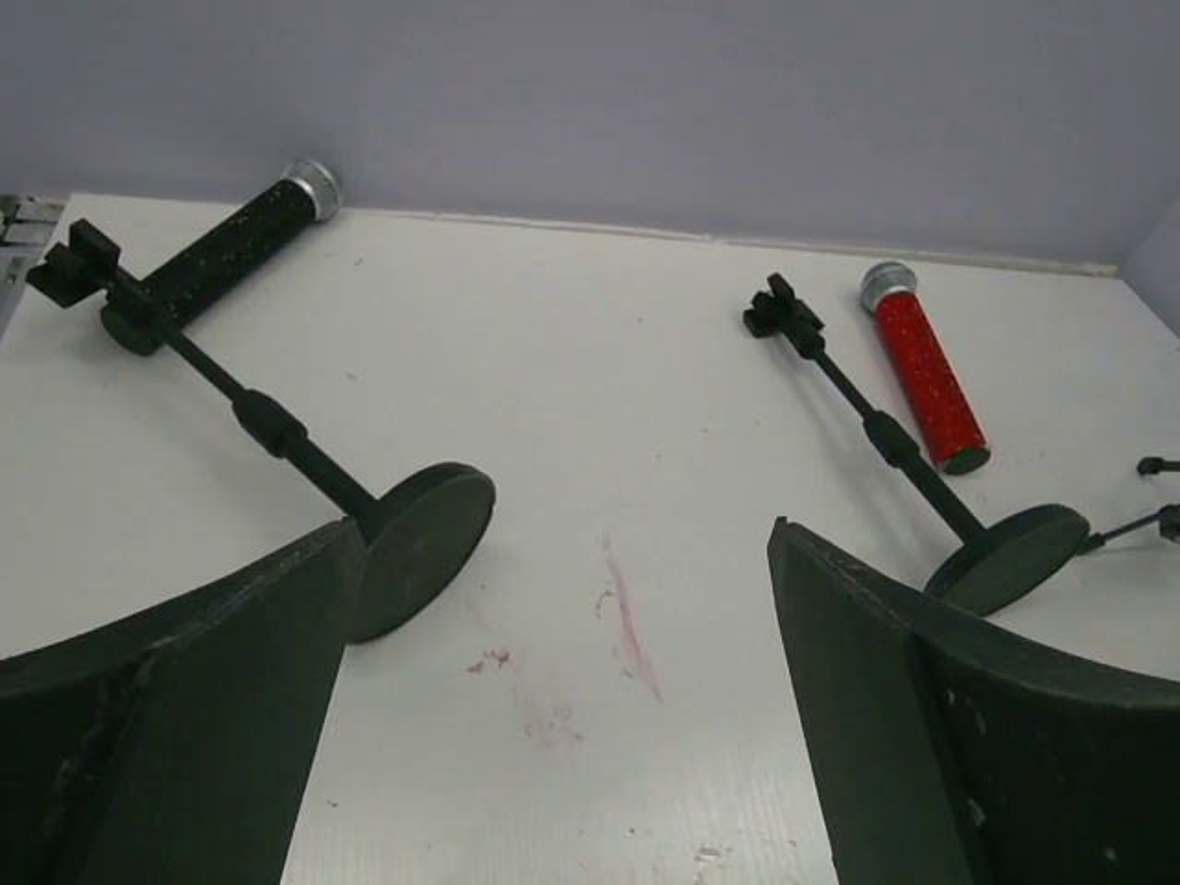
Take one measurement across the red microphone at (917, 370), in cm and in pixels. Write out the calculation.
Physical span ≈ 4.1 cm
Opposite edges: (900, 378), (946, 359)
Span in pixels = √((946 - 900)² + (378 - 359)²) = 50 px
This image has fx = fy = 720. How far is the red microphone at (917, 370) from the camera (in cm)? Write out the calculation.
Distance from the camera = focal length · physical span / span in pixels = 720 · 4.1 / 50 = 59.0 cm
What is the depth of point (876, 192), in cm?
74.1
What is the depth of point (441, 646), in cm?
40.4
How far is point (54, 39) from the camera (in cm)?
50.3
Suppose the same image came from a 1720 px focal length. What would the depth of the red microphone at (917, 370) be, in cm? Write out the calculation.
Distance from the camera = focal length · physical span / span in pixels = 1720 · 4.1 / 50 = 141.0 cm
